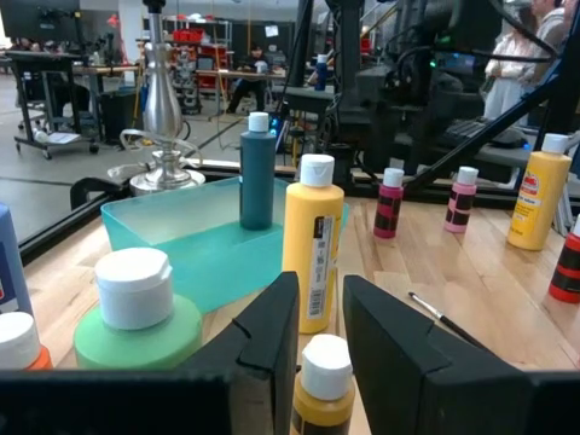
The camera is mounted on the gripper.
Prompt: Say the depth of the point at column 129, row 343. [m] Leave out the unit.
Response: 0.139

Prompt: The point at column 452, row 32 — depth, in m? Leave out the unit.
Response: 0.426

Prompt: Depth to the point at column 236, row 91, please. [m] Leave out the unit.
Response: 4.570

